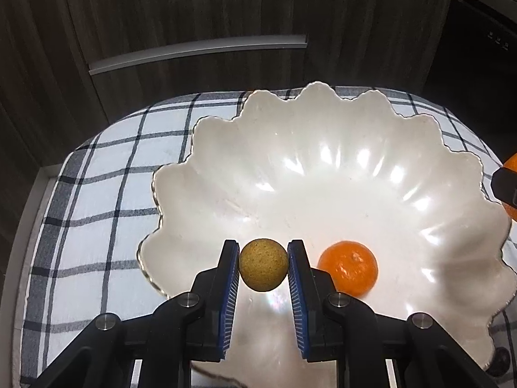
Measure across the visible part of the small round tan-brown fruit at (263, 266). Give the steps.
Real size: about 2.3 cm
Edge pixels: (263, 238), (263, 292)
Apparent size = 292 - 238 = 54 px
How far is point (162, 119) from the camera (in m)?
0.327
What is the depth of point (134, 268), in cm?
20.7
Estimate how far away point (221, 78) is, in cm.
69.1
